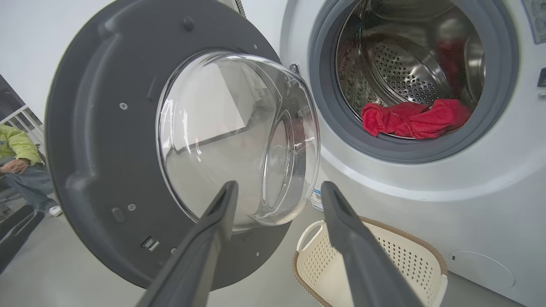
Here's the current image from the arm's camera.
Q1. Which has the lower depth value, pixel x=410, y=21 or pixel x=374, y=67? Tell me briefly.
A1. The nearer to the camera, of pixel x=410, y=21 and pixel x=374, y=67, is pixel x=410, y=21.

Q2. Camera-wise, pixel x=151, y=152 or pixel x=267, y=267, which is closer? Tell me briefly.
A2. In the depth comparison of pixel x=151, y=152 and pixel x=267, y=267, the closer one is pixel x=151, y=152.

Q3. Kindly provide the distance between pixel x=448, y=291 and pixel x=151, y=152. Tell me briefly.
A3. The estimated distance from pixel x=151, y=152 to pixel x=448, y=291 is 610 millimetres.

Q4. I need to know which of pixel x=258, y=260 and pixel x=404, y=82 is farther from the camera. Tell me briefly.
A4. Of pixel x=258, y=260 and pixel x=404, y=82, the camera is farther from pixel x=404, y=82.

